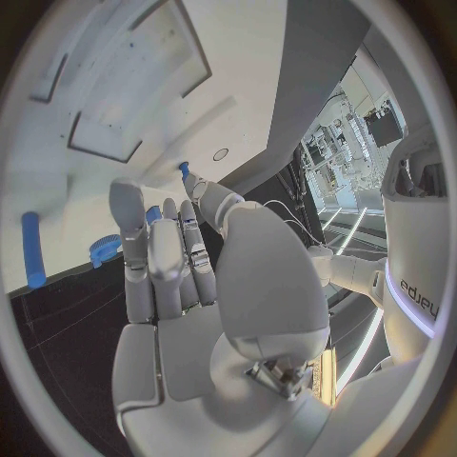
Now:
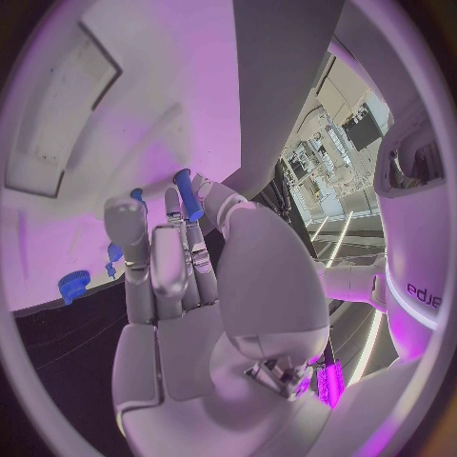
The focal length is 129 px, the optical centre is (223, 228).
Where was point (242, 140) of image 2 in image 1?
[271, 128]
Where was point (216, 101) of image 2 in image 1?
[259, 98]
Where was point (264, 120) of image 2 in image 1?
[291, 112]
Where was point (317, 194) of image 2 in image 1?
[333, 183]
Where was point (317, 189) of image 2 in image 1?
[333, 178]
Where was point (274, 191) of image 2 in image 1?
[290, 174]
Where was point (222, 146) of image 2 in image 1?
[255, 132]
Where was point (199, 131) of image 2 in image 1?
[242, 120]
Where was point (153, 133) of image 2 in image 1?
[210, 119]
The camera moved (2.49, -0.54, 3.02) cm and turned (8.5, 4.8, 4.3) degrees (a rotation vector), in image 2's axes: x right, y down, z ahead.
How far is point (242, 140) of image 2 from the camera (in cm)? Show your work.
In image 1: (271, 128)
Lens distortion: too large to triangulate
Estimated depth ≈ 15.9 cm
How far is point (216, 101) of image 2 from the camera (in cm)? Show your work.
In image 1: (259, 98)
Lens distortion: too large to triangulate
Estimated depth ≈ 8.6 cm
